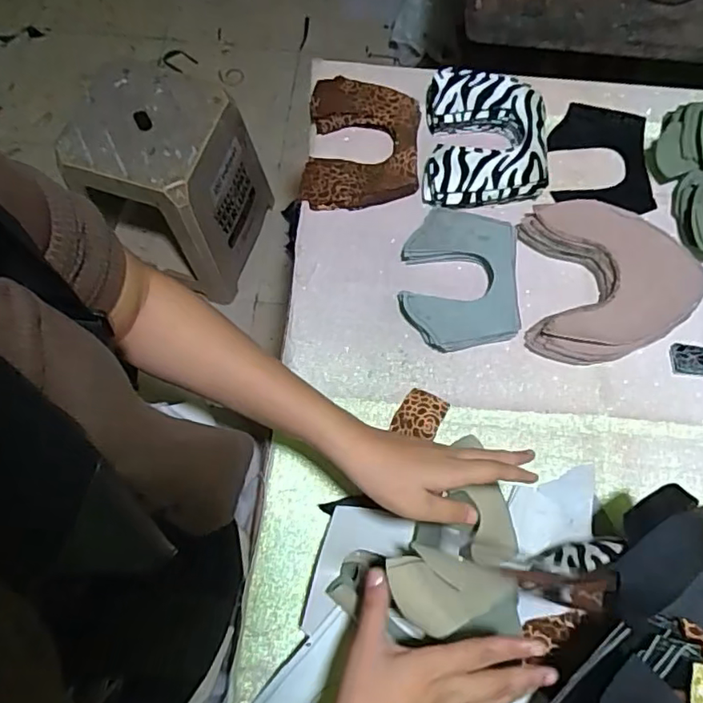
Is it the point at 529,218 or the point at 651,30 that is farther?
the point at 651,30

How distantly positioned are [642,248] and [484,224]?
0.538 ft

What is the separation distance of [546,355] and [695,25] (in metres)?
0.52

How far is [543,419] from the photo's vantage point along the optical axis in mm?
576

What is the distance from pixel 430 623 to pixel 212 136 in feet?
3.16

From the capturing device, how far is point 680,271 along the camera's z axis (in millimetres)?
586

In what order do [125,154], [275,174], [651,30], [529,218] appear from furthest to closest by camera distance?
[275,174] → [125,154] → [651,30] → [529,218]

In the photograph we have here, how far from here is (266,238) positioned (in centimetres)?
141.3

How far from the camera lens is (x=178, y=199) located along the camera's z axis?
3.488 feet

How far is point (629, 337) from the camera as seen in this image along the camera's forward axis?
0.57 meters

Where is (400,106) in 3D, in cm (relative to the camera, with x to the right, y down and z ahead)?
(5.8, -29.1, 68.0)

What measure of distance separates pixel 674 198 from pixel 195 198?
0.81m

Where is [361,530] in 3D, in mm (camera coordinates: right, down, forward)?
(9, 161, 517)

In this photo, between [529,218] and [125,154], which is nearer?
[529,218]

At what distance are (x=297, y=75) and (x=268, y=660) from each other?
150.5 centimetres

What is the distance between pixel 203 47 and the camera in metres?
1.59

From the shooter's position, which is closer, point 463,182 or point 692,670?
point 692,670

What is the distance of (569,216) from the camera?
61.4 cm

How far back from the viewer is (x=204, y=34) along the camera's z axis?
5.288 ft

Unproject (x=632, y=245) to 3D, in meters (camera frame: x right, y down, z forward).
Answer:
(0.294, -0.111, 0.601)

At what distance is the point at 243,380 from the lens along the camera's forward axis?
1.351ft

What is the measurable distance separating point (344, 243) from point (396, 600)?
384mm

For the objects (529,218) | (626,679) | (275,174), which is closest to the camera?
(626,679)
